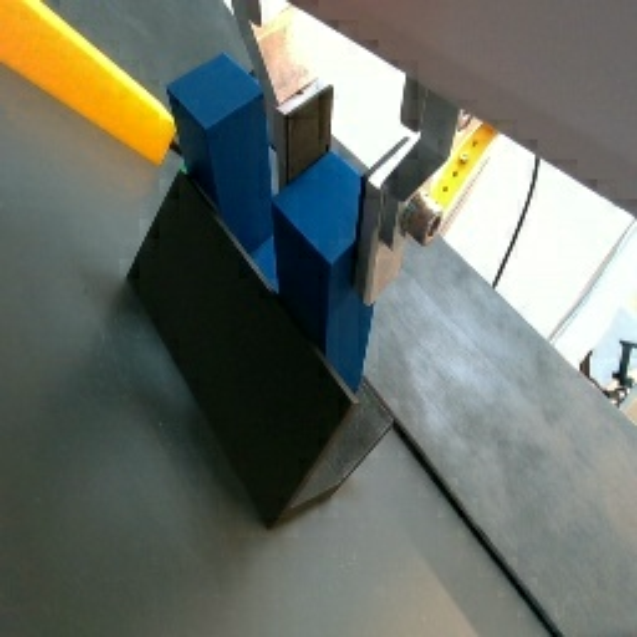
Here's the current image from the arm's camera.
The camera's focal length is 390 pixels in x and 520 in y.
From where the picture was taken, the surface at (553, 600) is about 29.6 centimetres away.
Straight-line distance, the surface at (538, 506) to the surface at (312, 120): 32.7 centimetres.
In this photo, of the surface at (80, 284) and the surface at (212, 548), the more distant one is the surface at (80, 284).
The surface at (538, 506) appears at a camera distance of 33.1 centimetres.
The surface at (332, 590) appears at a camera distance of 14.5 centimetres.
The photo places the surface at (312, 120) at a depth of 13.0 centimetres.
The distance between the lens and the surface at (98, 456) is 11.1 centimetres.
